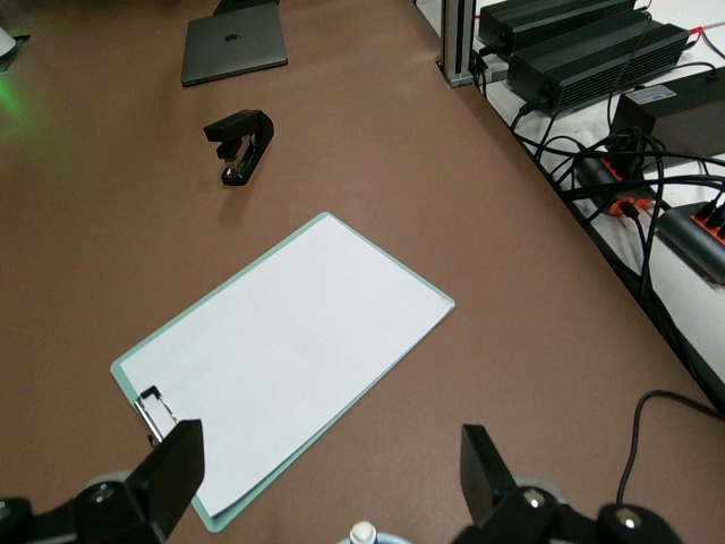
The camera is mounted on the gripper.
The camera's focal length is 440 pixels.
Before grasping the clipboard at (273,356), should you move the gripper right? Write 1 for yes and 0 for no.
0
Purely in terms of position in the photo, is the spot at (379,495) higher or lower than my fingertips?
Lower.
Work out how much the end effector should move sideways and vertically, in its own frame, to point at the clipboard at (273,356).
Left by 81mm / down by 58mm.
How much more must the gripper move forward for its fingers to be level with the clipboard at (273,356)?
Around 282mm.
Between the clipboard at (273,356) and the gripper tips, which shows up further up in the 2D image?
The clipboard at (273,356).
